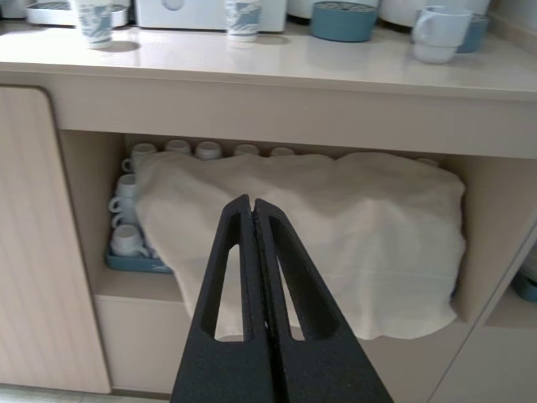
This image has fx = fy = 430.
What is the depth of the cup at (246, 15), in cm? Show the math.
True span ~ 6.0 cm
Edges: (226, 15), (260, 15)
Span in the image = 260 - 226 = 34 px
Distance from the camera = focal length * true span / span in the image = 430 * 6.0 / 34 = 75.9 cm
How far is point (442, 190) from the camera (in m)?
0.910
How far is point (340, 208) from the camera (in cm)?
86.9
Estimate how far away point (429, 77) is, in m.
0.628
